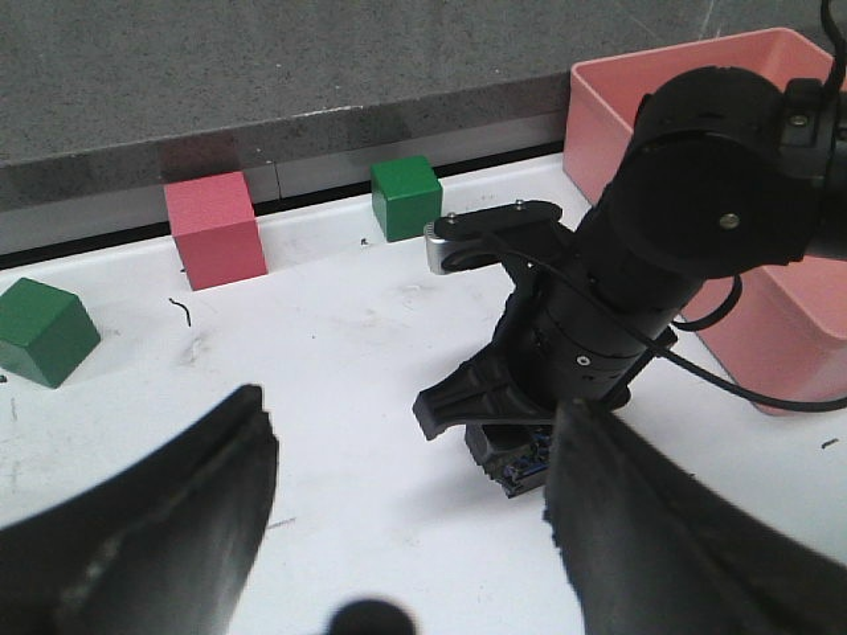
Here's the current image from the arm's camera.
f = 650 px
Operator: Tell me how long the pink block at pixel [209, 211] is, end to end.
Robot: Approximately 83 millimeters.
Operator: What's the actual width across the pink block at pixel [209, 211]?
Robot: I'd say 57 millimeters.
